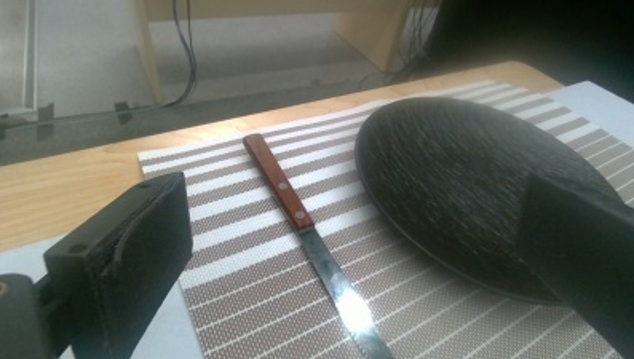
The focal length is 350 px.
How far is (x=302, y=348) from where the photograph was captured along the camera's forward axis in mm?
180

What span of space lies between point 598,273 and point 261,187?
0.684 ft

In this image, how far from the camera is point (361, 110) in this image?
0.370 m

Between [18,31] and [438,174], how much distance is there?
2.281 meters

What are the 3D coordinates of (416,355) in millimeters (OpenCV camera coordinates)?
(53, 95, 186)

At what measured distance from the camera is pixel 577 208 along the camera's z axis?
76 mm

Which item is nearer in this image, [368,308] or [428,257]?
[368,308]

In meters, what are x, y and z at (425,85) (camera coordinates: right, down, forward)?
(0.139, -0.121, 0.446)

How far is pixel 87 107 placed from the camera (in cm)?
137.6

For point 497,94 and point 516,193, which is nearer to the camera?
point 516,193

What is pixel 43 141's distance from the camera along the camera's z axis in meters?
1.212

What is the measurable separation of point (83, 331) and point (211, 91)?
169.5cm

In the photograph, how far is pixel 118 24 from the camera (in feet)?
6.256

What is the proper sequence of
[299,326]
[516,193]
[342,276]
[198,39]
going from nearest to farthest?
1. [299,326]
2. [342,276]
3. [516,193]
4. [198,39]

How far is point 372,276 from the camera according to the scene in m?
0.215

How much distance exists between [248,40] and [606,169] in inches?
79.25

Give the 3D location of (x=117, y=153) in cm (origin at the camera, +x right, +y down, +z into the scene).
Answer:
(-16.5, -2.1, 28.5)

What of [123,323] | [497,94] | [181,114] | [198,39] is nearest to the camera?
[123,323]

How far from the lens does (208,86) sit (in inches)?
65.30

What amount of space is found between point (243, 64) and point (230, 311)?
5.988ft

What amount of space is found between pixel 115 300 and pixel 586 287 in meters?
0.096

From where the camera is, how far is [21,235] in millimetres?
221
